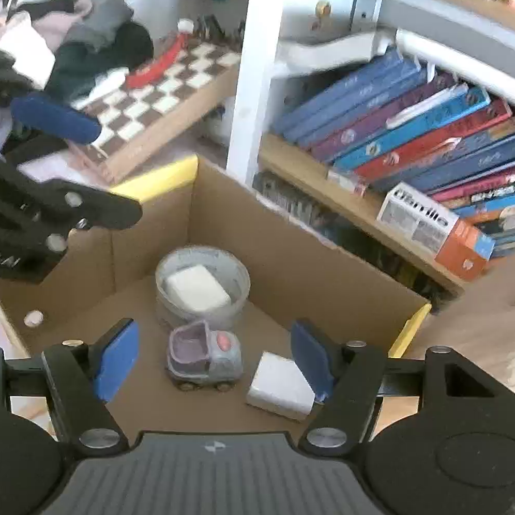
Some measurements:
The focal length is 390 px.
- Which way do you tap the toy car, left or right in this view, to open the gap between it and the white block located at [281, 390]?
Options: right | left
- left
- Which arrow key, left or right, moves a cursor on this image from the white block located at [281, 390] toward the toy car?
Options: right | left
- left
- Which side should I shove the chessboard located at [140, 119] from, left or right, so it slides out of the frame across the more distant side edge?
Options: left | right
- left
